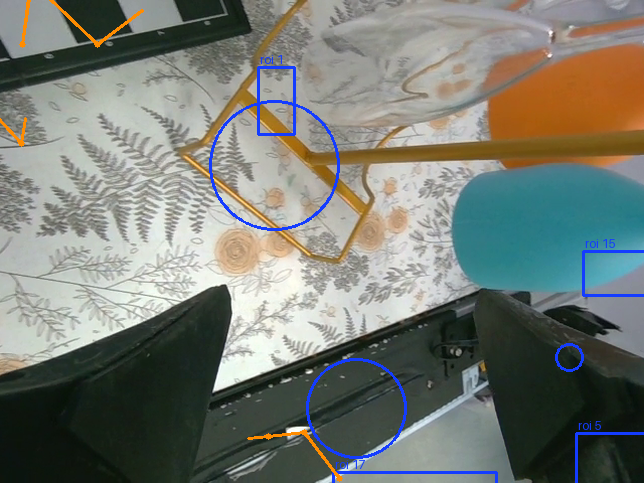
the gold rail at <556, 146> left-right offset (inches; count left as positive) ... -3.7
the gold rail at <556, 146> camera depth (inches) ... 7.9
